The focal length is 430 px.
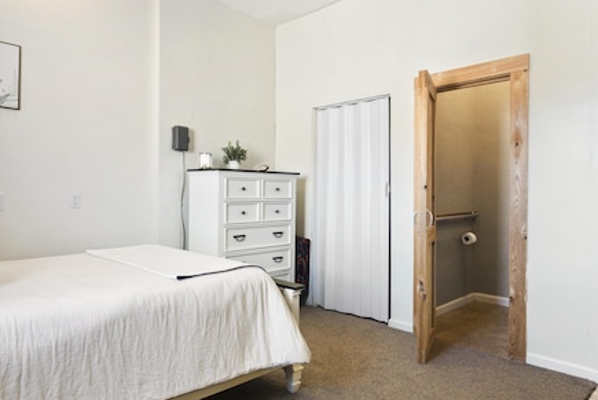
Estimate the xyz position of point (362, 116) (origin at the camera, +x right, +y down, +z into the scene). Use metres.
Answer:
(0.56, -0.74, 3.77)

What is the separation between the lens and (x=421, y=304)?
8.95ft

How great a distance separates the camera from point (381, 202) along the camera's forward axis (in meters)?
3.64

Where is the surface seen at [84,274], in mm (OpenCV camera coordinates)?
(-1058, 364, 2131)

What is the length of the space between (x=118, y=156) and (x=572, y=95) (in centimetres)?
322

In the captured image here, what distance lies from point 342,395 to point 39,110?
2.73 m

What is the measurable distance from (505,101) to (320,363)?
3264mm

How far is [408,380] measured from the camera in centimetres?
253

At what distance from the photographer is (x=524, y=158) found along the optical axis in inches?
111

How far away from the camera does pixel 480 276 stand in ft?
15.0

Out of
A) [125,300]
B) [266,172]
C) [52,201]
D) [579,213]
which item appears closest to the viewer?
[125,300]

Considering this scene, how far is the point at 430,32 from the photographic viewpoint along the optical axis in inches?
129

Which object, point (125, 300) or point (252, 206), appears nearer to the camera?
point (125, 300)

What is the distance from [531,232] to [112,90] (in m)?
3.21

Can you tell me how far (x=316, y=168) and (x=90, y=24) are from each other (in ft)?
7.39

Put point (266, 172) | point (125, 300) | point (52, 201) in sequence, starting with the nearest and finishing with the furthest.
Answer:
1. point (125, 300)
2. point (52, 201)
3. point (266, 172)

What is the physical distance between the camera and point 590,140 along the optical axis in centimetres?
255

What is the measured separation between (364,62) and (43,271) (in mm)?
2877

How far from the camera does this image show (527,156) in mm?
2800

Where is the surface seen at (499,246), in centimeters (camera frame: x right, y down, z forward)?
(206, 48, 447)

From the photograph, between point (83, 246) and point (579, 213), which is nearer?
point (579, 213)

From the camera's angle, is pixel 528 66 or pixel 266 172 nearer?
pixel 528 66

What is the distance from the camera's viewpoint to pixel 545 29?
2.71 meters
